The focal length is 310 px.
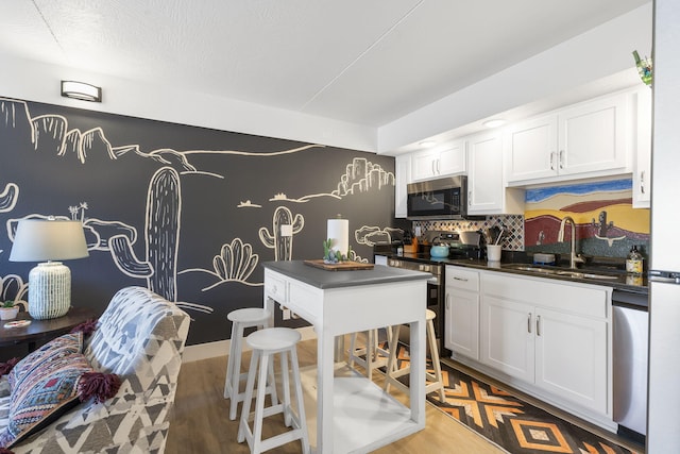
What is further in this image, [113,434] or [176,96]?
[176,96]

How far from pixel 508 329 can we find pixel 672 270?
1513 millimetres

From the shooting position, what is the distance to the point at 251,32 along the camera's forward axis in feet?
6.75

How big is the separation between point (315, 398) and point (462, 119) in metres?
2.65

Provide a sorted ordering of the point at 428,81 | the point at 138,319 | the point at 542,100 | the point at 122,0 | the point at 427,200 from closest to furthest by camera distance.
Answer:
the point at 138,319 → the point at 122,0 → the point at 542,100 → the point at 428,81 → the point at 427,200

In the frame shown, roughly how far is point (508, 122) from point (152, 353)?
9.75 feet

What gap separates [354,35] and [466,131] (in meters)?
1.46

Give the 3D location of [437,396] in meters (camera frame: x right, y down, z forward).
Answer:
(0.73, 1.26, 2.33)

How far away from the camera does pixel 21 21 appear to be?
1.98 m

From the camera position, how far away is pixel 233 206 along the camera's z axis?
3176 mm

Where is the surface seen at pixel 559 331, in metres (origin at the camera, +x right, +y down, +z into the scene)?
(1.46, 0.69, 2.08)

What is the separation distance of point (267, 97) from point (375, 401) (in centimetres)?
285

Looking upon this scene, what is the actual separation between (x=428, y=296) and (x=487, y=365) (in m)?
0.72

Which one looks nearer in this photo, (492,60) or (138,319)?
(138,319)

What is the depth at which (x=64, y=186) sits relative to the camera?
101 inches

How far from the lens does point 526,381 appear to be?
7.49ft

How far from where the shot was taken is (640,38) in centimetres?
177

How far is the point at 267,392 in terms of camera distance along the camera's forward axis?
2168mm

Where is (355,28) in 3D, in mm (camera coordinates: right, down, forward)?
(99, -1281, 2008)

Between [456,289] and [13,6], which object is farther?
[456,289]

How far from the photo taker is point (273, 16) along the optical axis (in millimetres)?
1902

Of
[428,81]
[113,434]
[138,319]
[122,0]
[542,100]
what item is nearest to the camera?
[113,434]

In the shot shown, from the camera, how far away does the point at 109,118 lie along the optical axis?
2.70 m
